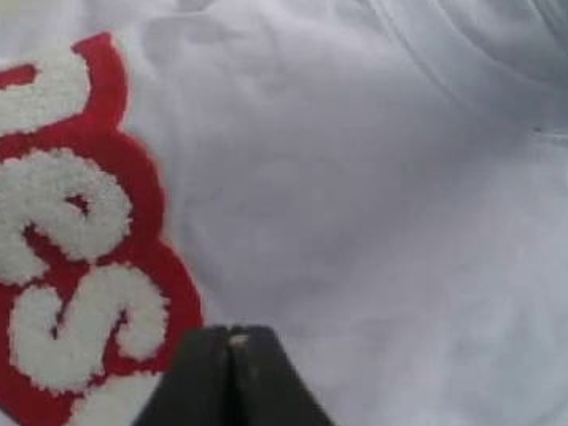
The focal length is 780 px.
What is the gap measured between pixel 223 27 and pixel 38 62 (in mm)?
59

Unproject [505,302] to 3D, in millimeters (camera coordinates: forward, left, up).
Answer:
(282, -76, -31)

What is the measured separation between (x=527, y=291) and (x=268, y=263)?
94mm

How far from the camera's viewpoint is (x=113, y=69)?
0.23m

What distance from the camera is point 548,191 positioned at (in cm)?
29.4

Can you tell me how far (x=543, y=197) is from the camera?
0.29m

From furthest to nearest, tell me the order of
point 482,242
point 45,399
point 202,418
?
point 482,242, point 45,399, point 202,418

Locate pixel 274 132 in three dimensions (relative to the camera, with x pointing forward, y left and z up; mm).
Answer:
(258, 3, 27)

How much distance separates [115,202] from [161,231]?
0.02m

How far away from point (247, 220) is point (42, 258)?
0.07m

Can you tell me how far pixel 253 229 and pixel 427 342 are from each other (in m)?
0.07

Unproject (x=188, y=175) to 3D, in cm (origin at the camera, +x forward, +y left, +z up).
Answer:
(24.5, 3.0, 1.2)

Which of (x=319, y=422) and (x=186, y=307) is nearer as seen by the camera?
(x=319, y=422)

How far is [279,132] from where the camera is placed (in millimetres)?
259

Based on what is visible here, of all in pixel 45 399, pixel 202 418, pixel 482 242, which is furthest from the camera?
pixel 482 242

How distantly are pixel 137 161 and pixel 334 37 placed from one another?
0.272 ft

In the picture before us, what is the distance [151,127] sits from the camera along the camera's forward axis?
236 mm

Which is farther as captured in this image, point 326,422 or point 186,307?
point 186,307

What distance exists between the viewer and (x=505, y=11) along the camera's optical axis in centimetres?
29.8

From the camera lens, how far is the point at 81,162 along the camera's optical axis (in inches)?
8.94

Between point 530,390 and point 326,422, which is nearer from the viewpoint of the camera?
point 326,422

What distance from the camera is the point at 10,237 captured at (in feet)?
0.73

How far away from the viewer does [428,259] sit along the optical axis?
0.28 meters
